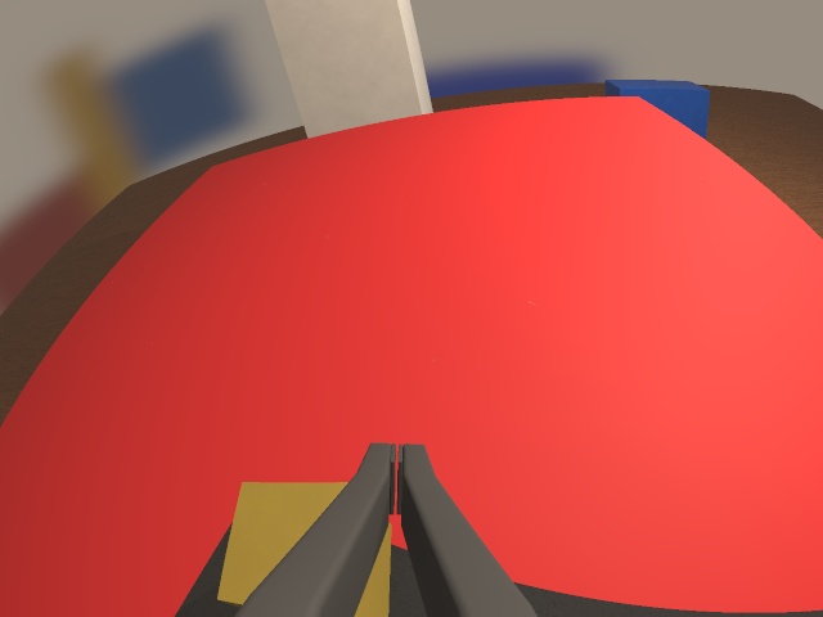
Straight-line distance, gripper fingertips to the block at pixel (278, 530) in millimeters? Leave out the unit.
62
How much do the fingers need to go left or right to get in line with point (815, 312) in millimeters? Leave out the unit. Positive means right.
337
What is the depth gap between the gripper fingertips and point (815, 312), along the approach direction only in millimeters? Leave out the unit.
78
